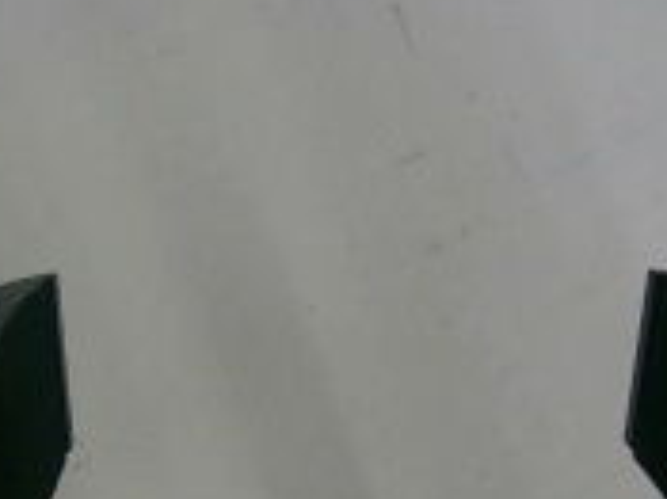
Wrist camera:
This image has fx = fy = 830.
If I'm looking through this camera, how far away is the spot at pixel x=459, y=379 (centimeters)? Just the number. 24.4
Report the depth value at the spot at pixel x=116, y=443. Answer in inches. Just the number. 8.9
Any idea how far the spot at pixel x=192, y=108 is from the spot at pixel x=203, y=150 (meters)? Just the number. 0.013
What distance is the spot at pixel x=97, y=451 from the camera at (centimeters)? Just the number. 22.6
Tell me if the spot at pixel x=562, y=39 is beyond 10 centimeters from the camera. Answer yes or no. yes
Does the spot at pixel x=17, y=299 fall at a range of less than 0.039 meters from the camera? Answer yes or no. no
